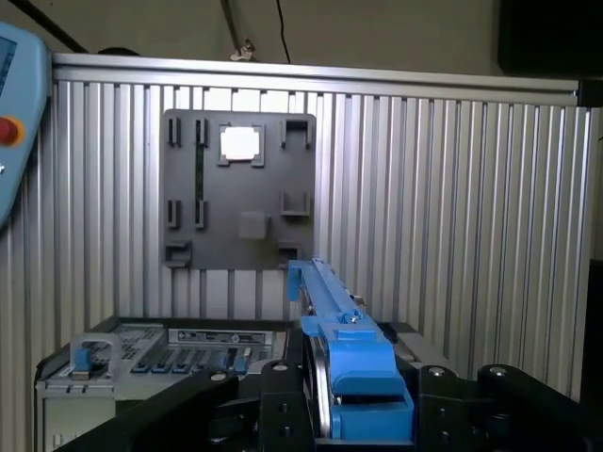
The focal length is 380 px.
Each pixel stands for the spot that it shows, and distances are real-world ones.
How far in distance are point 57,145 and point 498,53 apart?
5.009ft

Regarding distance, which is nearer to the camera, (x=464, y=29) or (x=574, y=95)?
(x=574, y=95)

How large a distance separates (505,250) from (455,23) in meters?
1.223

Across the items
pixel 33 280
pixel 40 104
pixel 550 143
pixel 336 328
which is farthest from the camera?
pixel 550 143

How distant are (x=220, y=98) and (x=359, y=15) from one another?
1116mm

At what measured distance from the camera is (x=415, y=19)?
1.400m

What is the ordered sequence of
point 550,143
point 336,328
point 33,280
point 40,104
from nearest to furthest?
point 336,328, point 40,104, point 33,280, point 550,143

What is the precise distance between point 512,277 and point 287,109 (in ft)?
1.347

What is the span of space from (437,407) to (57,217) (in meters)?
0.559

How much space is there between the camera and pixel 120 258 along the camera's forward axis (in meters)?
0.515

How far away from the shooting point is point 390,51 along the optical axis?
139.1 centimetres

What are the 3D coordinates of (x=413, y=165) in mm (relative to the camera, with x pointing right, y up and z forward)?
(162, 96, 539)

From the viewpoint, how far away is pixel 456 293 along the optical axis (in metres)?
0.545

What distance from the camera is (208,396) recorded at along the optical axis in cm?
10.3

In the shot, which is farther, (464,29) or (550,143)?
(464,29)

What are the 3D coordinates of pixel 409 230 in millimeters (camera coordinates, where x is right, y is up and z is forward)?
(156, 2, 538)

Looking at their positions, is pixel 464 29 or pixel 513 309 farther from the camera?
pixel 464 29

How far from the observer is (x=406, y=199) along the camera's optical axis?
0.537m

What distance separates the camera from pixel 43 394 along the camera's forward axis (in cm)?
34.9

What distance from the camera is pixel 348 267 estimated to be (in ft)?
1.751

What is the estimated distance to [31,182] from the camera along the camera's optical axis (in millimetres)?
503

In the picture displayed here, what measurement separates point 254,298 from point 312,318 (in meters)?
0.391

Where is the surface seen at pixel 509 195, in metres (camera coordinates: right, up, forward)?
(0.308, 0.053, 0.548)
